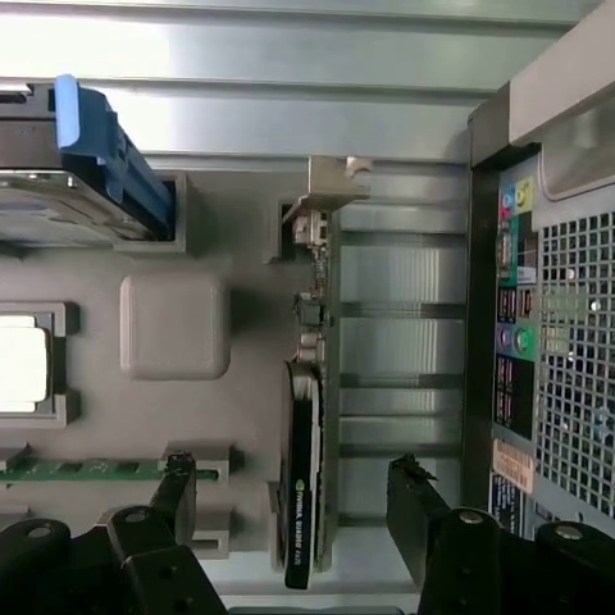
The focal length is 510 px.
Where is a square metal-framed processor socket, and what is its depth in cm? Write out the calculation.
Position in the image: (13, 342)
Endpoints: (17, 304), (17, 427)
Size in pixels = 427 − 304 = 123 px
Physical size ≈ 6.4 cm
Distance from the camera = focal length × physical size / size in pixels = 510 × 6.4 / 123 = 26.5 cm
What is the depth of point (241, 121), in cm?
27.7
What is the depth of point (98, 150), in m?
0.12
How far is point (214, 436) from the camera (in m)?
0.28
